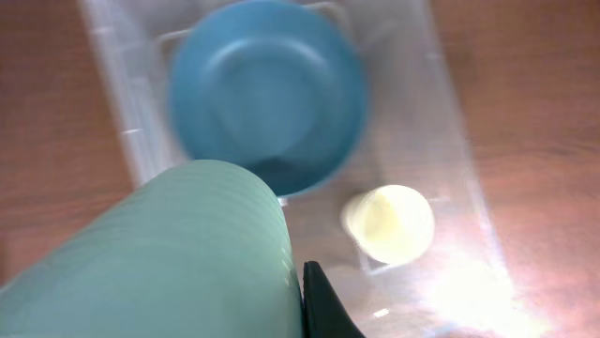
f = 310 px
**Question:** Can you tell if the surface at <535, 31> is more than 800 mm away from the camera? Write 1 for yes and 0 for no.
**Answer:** 0

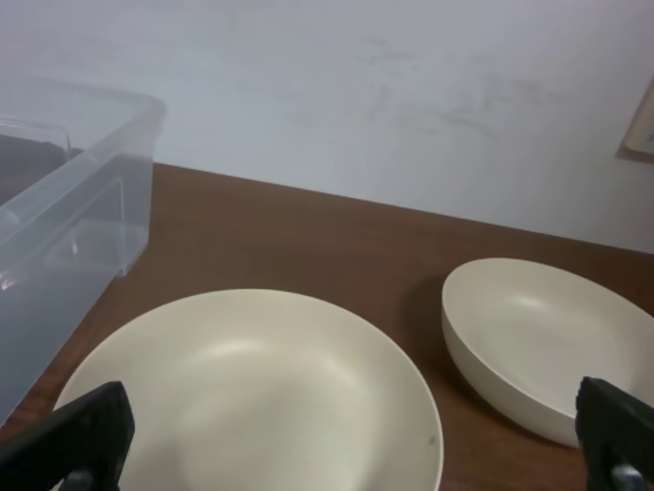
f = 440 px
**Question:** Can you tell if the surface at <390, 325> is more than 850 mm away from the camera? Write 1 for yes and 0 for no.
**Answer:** 0

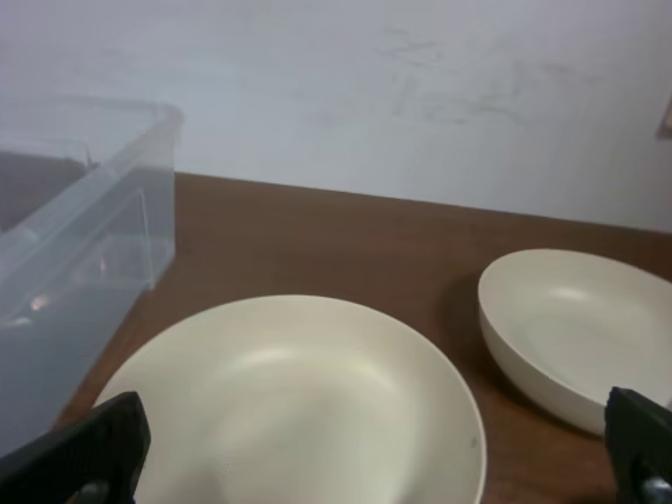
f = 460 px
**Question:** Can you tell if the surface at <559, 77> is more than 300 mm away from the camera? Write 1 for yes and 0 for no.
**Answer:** 1

